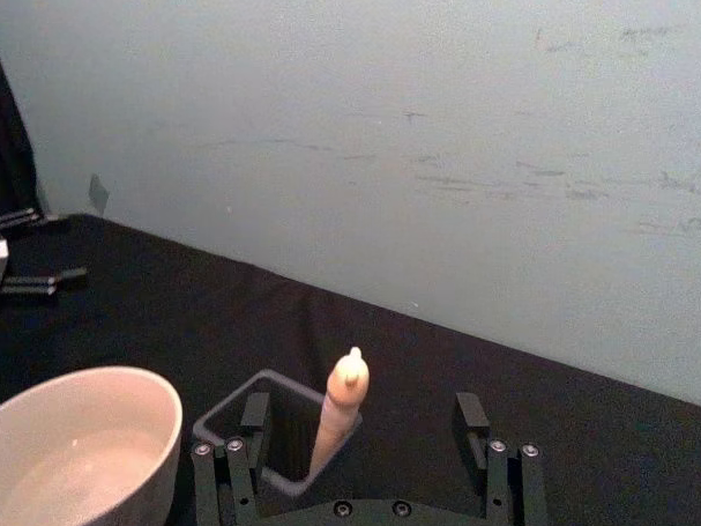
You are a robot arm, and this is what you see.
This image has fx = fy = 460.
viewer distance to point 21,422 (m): 0.30
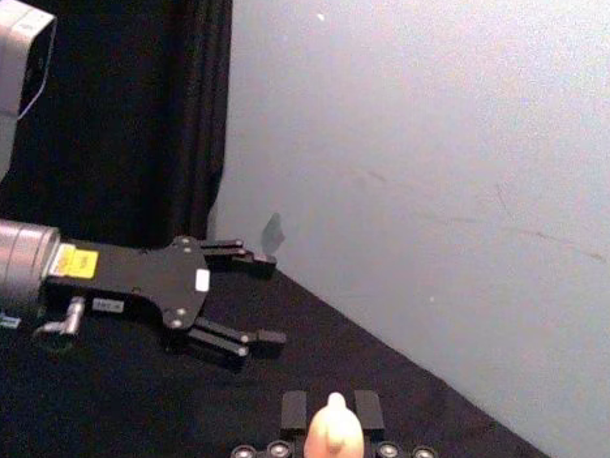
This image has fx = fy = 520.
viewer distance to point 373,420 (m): 0.14
